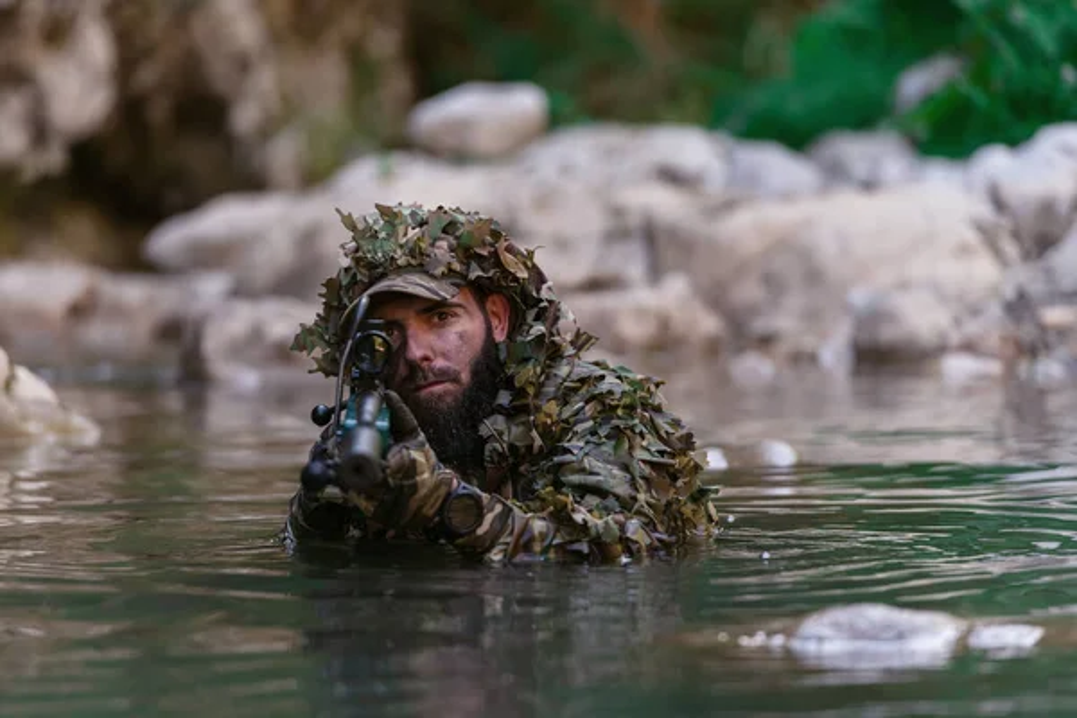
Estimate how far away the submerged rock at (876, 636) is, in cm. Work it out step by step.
Edge pixels: (789, 635), (962, 635)
True span ≈ 37.3 cm
Span in the image = 962 − 789 = 173 px
Focal length ≈ 1770 px
Distance = focal length × true span ÷ span in the image = 1770 × 37.3 ÷ 173 = 381.6 cm
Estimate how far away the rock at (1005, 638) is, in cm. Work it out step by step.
Edge pixels: (968, 637), (1042, 637)
True span ≈ 16.3 cm
Span in the image = 1042 − 968 = 74 px
Distance = focal length × true span ÷ span in the image = 1770 × 16.3 ÷ 74 = 389.9 cm
